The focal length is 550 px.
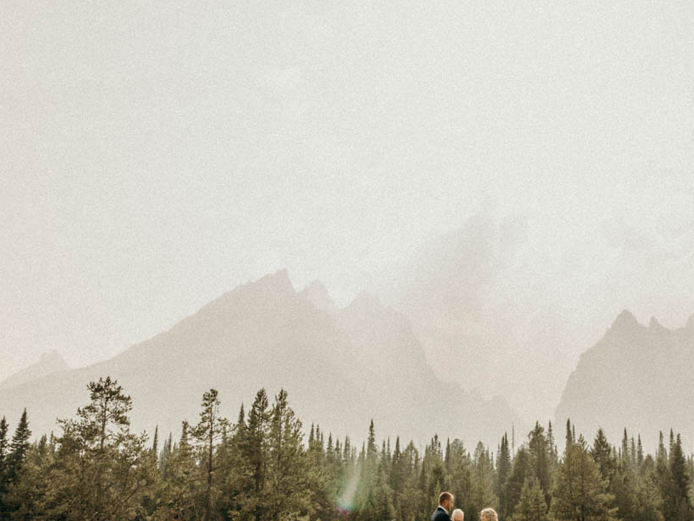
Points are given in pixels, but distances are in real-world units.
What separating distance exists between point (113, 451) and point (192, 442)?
7332 mm

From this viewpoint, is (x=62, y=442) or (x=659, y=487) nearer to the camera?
(x=62, y=442)

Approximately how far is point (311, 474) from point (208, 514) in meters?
7.70

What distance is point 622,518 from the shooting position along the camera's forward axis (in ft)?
176

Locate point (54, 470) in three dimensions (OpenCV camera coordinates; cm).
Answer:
(-1825, 1369, 3931)

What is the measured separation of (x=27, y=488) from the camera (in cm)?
4572

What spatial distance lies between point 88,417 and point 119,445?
2654 millimetres

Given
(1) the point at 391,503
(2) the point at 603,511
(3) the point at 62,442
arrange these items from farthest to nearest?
(1) the point at 391,503 → (2) the point at 603,511 → (3) the point at 62,442

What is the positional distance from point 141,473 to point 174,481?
424 centimetres

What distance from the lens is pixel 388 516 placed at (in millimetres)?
53317

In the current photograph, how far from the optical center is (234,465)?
4354cm

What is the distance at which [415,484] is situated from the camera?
7223cm

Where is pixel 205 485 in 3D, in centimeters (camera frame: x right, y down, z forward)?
(-1031, 1754, 4488)

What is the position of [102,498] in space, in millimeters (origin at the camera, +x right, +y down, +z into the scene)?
(-14832, 15127, 37798)

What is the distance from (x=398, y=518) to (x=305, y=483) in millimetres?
17683

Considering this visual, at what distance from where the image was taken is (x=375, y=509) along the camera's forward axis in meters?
54.1

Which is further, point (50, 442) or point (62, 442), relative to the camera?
point (50, 442)

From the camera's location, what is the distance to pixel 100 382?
38.6 metres

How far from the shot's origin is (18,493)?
46122 millimetres

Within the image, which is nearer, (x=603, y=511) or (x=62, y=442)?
(x=62, y=442)

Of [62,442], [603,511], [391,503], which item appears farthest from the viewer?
[391,503]

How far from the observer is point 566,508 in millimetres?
46245

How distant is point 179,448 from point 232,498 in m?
5.52
